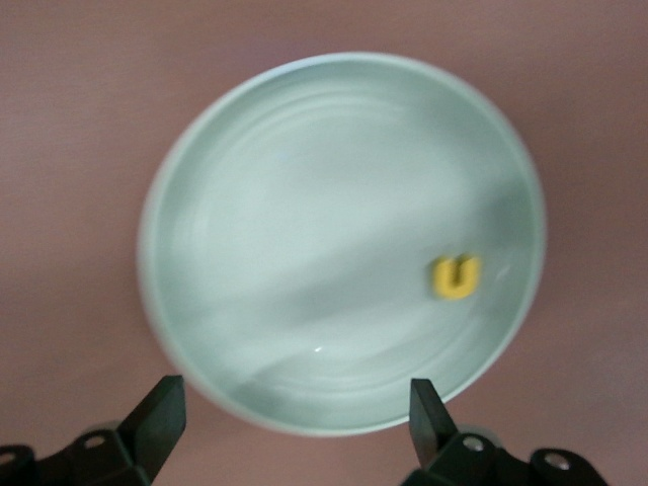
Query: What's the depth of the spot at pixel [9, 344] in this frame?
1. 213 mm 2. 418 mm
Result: 1
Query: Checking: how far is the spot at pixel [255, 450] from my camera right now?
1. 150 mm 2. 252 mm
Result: 2
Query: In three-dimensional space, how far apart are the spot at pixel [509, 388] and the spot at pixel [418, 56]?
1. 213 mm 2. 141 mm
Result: 1
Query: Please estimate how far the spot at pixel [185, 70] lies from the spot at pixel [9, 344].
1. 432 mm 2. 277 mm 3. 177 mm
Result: 3
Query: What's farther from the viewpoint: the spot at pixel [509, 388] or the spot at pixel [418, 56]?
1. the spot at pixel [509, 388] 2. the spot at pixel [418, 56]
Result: 1
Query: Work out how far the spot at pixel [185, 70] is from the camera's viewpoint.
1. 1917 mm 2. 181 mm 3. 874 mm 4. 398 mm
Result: 2
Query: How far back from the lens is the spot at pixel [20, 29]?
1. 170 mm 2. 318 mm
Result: 1
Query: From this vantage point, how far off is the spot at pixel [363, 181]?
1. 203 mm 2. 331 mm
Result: 1
